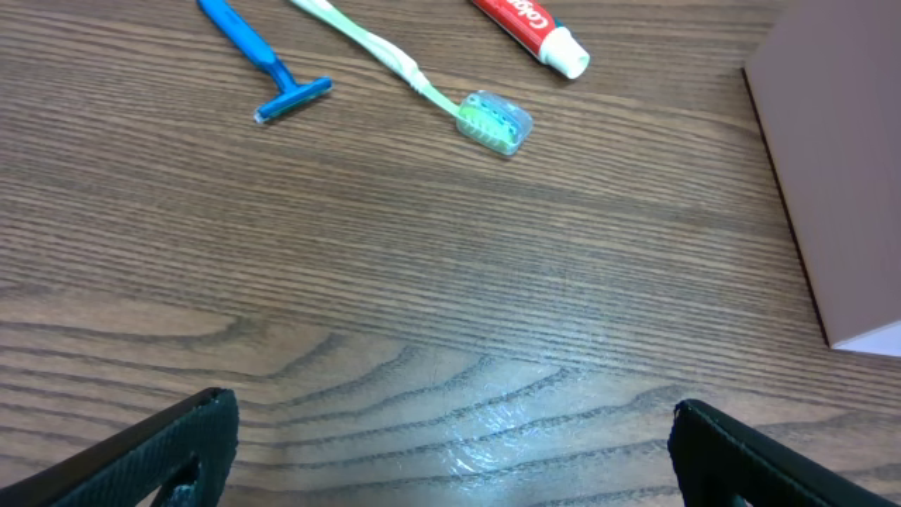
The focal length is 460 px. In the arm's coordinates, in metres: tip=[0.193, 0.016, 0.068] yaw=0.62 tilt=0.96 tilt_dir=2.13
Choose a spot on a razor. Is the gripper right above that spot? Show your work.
Razor: at (269, 64)
Going straight down, the gripper lands at: (427, 454)
Error right in the picture: about -0.088 m
Error up in the picture: about 0.177 m
Picture right, in the arm's axes = (cos(yaw), sin(yaw)) = (cos(0.62), sin(0.62)) = (0.814, 0.581)
Picture up, in the arm's axes = (-sin(yaw), cos(yaw)) = (-0.581, 0.814)
Move = error right * picture right + error up * picture up = -0.088 * (0.814, 0.581) + 0.177 * (-0.581, 0.814) = (-0.174, 0.093) m
Goal = tip + move = (0.193, 0.016) + (-0.174, 0.093) = (0.019, 0.109) m
Distance to move = sqrt((-0.174)^2 + 0.093^2) = 0.197 m
Lined up (within 0.02 m)? 0.197 >= 0.02, so no
